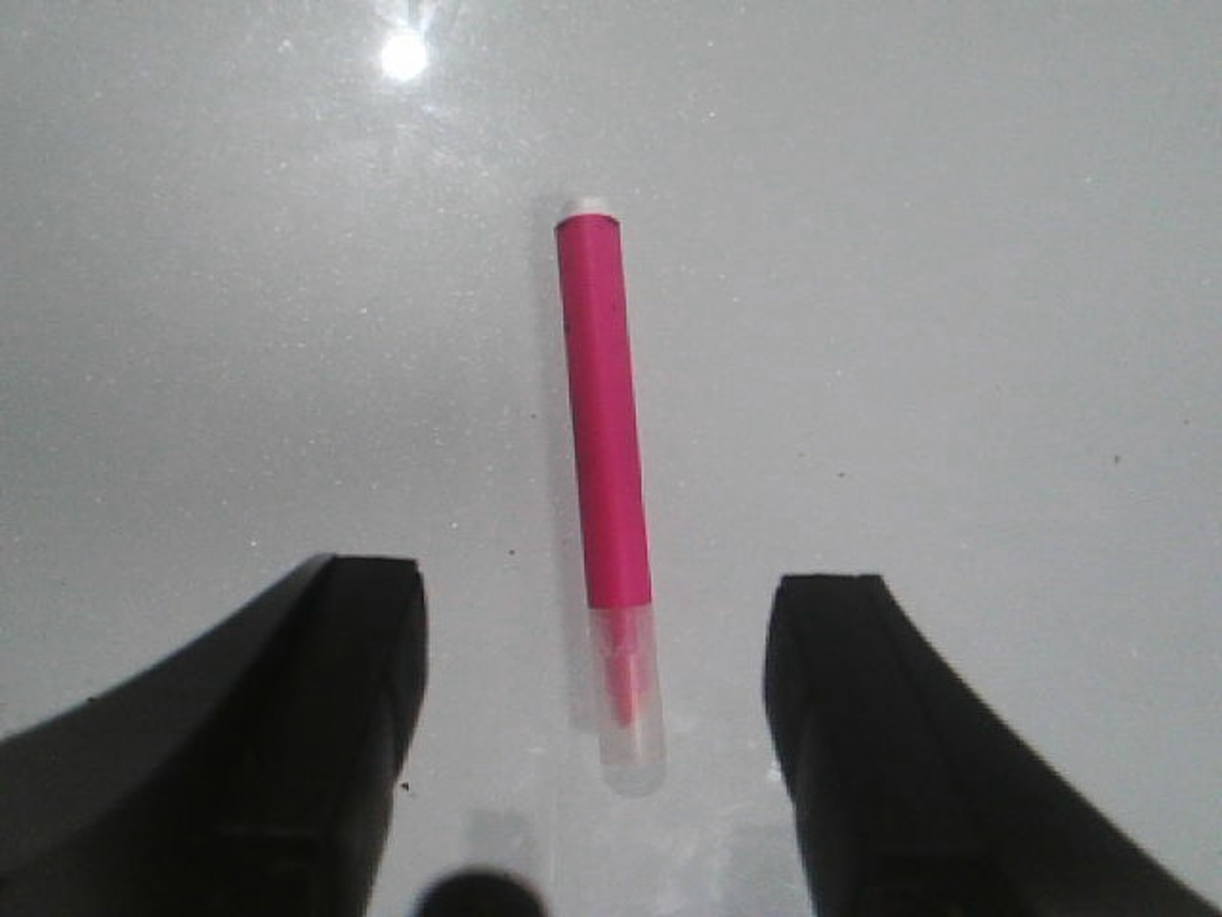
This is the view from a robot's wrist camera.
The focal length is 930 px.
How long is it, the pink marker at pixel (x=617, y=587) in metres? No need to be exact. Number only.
0.14

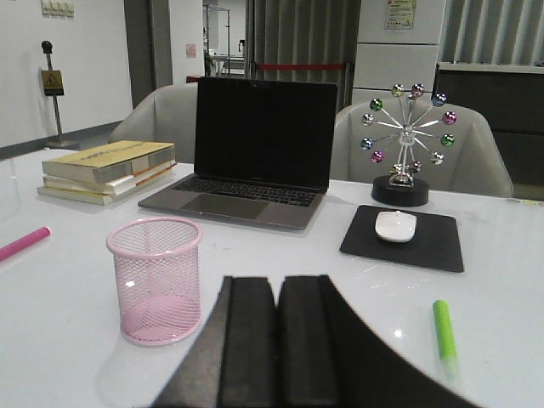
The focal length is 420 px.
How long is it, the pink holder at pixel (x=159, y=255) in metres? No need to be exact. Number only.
0.13

